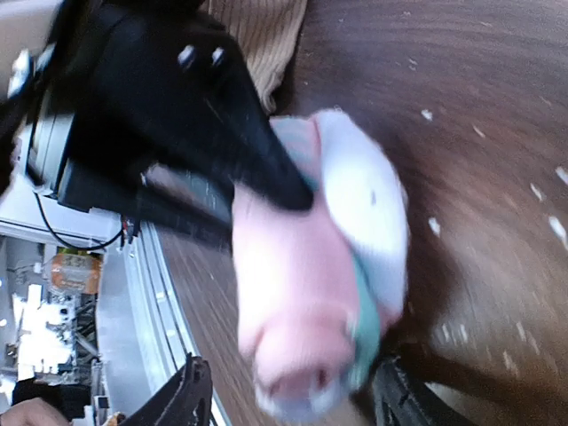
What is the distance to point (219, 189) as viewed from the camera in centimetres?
11.9

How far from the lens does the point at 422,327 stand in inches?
3.44

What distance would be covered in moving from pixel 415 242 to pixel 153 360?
0.29m

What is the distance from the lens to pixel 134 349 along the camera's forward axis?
0.34m

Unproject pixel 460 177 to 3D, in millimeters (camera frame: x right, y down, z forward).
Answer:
(56, -11, 87)

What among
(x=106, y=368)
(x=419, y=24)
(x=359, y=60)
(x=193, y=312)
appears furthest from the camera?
(x=106, y=368)

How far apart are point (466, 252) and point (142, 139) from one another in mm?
120

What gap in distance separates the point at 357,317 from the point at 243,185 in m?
0.05

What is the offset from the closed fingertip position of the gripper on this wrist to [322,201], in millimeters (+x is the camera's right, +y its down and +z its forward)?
(9, -58, 3)

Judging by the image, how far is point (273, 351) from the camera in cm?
7.0

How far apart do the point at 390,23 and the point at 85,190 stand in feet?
0.48

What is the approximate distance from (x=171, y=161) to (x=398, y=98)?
0.322 ft

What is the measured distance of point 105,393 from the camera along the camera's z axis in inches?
22.43

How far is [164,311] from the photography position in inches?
10.40

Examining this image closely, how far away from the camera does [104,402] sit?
499 mm

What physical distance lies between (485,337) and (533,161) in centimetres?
5.4

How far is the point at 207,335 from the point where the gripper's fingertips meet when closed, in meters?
0.12

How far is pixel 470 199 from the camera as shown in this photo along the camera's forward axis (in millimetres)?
83

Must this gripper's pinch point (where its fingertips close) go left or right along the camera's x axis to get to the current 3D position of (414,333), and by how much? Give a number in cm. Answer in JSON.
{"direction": "right", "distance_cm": 4.0}

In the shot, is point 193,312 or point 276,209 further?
point 193,312

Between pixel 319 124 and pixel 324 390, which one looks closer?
pixel 324 390

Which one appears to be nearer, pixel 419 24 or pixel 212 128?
pixel 212 128

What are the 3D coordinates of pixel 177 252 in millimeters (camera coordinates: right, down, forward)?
(-102, 38, 262)

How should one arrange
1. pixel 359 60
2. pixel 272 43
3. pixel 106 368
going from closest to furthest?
pixel 359 60
pixel 272 43
pixel 106 368

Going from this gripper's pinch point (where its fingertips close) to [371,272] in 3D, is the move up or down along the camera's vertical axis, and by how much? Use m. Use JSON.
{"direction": "up", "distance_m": 0.037}

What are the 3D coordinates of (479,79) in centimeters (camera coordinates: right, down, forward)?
(6.7, -4.6, 8.4)

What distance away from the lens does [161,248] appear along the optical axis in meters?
0.30
